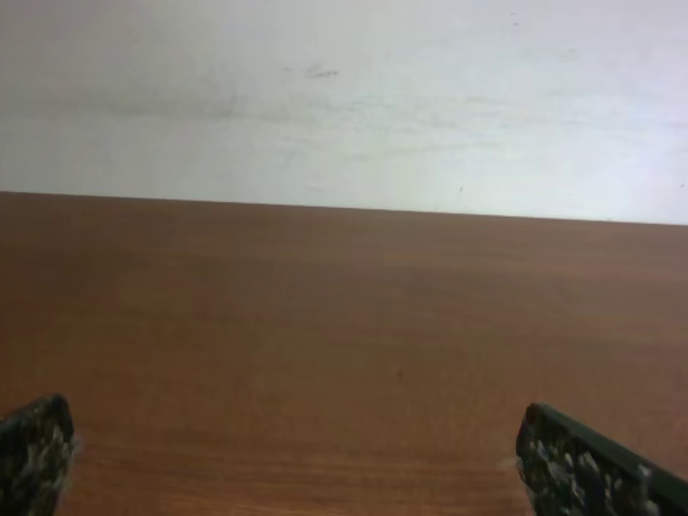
Input: Where along the depth axis is the surface at (677, 426), counting from the camera?
Output: 334mm
Input: Where along the depth axis is the surface at (89, 27), counting from the camera?
Output: 533mm
Input: Where along the depth axis is the surface at (275, 356), counting from the camera?
Output: 371mm
Input: Where along the depth axis is the surface at (505, 36), counting from the camera?
Output: 530mm
